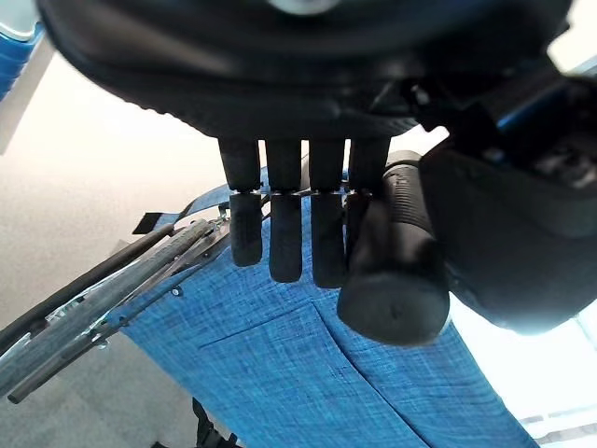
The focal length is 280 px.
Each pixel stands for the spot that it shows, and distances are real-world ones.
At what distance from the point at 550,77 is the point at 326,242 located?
0.219 ft

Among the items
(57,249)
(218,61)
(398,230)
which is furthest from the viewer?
(57,249)

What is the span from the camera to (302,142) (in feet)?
0.32

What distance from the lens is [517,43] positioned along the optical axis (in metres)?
0.04

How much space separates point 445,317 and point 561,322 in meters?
0.02

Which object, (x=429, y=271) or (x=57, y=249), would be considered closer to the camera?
(x=429, y=271)

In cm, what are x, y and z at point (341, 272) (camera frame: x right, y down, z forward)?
(1.0, 1.2, 9.1)

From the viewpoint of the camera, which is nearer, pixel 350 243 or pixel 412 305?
pixel 412 305

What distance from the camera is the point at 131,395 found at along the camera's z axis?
2.396 feet

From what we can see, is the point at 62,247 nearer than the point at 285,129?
No

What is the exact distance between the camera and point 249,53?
0.166ft

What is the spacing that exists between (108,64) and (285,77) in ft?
0.11

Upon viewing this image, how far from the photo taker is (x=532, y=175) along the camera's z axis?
0.05 meters

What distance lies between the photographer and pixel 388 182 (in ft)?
0.32

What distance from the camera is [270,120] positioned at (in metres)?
0.07

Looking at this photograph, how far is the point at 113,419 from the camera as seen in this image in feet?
2.27

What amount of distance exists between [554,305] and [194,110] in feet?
0.27

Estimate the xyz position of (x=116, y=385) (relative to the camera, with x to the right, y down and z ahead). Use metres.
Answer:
(-0.494, 0.378, 0.718)

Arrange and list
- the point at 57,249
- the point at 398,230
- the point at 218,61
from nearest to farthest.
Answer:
the point at 218,61 < the point at 398,230 < the point at 57,249

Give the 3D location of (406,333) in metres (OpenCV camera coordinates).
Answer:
(0.023, 0.024, 0.069)

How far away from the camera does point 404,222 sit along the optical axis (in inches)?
3.06
